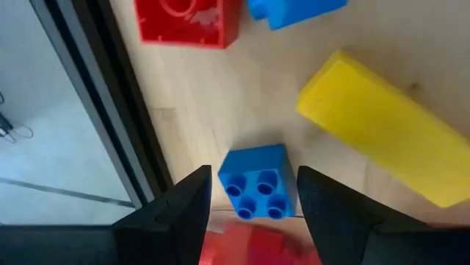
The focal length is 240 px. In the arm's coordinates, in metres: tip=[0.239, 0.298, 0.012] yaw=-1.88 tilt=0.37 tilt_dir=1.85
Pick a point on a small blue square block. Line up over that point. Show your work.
Small blue square block: at (258, 182)
Spot straight below the gripper: (258, 176)
Error right in the picture ≈ 0.002 m
Error up in the picture ≈ 0.002 m
Picture right, in the arm's axes = (cos(yaw), sin(yaw)) = (cos(-1.88), sin(-1.88)) = (-0.304, -0.953)
Picture up, in the arm's axes = (-sin(yaw), cos(yaw)) = (0.953, -0.304)
Move = error right · picture right + error up · picture up = 0.002 · (-0.304, -0.953) + 0.002 · (0.953, -0.304) = (0.001, -0.003) m
New position = tip + move = (0.239, 0.298) + (0.001, -0.003) = (0.240, 0.295) m
Length of the move = √(0.001² + (-0.003)²) = 0.003 m
Lined up already (within 0.02 m)? 0.003 < 0.02, so yes
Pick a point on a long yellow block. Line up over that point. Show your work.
Long yellow block: at (389, 134)
Spot straight below the gripper: (258, 176)
Error right in the picture ≈ 0.046 m
Error up in the picture ≈ 0.029 m
Picture right, in the arm's axes = (cos(yaw), sin(yaw)) = (cos(-1.88), sin(-1.88)) = (-0.304, -0.953)
Picture up, in the arm's axes = (-sin(yaw), cos(yaw)) = (0.953, -0.304)
Move = error right · picture right + error up · picture up = 0.046 · (-0.304, -0.953) + 0.029 · (0.953, -0.304) = (0.014, -0.053) m
New position = tip + move = (0.239, 0.298) + (0.014, -0.053) = (0.253, 0.245) m
Length of the move = √(0.014² + (-0.053)²) = 0.055 m
Lined up already (within 0.02 m)? 0.055 ≥ 0.02, so no
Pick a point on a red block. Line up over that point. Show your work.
Red block: at (187, 21)
Spot straight below the gripper: (258, 176)
Error right in the picture ≈ -0.028 m
Error up in the picture ≈ 0.065 m
Picture right, in the arm's axes = (cos(yaw), sin(yaw)) = (cos(-1.88), sin(-1.88)) = (-0.304, -0.953)
Picture up, in the arm's axes = (-sin(yaw), cos(yaw)) = (0.953, -0.304)
Move = error right · picture right + error up · picture up = -0.028 · (-0.304, -0.953) + 0.065 · (0.953, -0.304) = (0.070, 0.007) m
New position = tip + move = (0.239, 0.298) + (0.070, 0.007) = (0.309, 0.305) m
Length of the move = √(0.070² + 0.007²) = 0.070 m
Lined up already (within 0.02 m)? 0.070 ≥ 0.02, so no
